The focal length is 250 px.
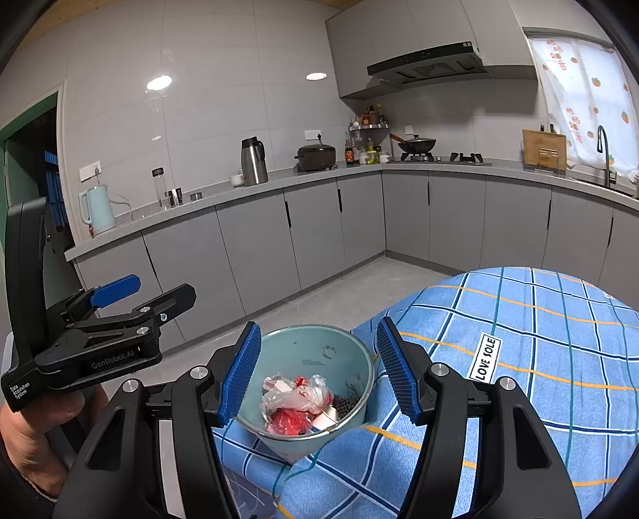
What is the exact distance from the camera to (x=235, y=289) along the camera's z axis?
4.260 ft

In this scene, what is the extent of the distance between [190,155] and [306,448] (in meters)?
1.751

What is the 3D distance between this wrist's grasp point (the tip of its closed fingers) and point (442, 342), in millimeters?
258

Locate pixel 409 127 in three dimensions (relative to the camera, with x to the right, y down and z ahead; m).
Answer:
(0.857, -1.237, 1.905)

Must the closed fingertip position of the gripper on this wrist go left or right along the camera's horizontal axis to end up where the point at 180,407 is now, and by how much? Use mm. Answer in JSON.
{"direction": "left", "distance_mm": 44}

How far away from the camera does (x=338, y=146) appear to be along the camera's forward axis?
2132 mm

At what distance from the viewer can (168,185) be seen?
4.584 ft

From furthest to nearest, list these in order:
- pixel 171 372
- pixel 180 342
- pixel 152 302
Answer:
pixel 180 342 → pixel 171 372 → pixel 152 302

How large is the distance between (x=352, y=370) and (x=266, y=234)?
3.427 ft

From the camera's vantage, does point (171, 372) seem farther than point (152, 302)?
Yes

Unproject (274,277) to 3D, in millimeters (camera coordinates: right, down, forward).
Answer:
(-244, 89, 1436)

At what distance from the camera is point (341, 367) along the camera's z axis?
0.419 meters

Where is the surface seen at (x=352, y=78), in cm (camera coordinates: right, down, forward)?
(32.4, -165.5, 176.4)

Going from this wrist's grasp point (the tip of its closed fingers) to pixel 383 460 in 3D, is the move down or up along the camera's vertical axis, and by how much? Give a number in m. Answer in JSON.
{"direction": "down", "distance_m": 0.159}

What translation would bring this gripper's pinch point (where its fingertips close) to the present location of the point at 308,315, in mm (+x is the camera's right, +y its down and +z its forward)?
(-49, 284, 1316)

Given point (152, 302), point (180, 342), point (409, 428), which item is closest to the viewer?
point (152, 302)

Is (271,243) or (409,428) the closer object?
(409,428)

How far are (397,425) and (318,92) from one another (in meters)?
2.363

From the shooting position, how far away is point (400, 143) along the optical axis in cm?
166.7

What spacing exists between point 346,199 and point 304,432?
4.806ft

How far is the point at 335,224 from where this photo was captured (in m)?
1.606

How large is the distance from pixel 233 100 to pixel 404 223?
1.592m

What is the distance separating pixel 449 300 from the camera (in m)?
0.383

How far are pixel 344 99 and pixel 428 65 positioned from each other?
3.185 ft

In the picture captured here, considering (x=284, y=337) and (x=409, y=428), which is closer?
(x=409, y=428)

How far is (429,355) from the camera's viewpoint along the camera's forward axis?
0.934 ft

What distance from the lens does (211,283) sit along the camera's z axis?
120.6cm
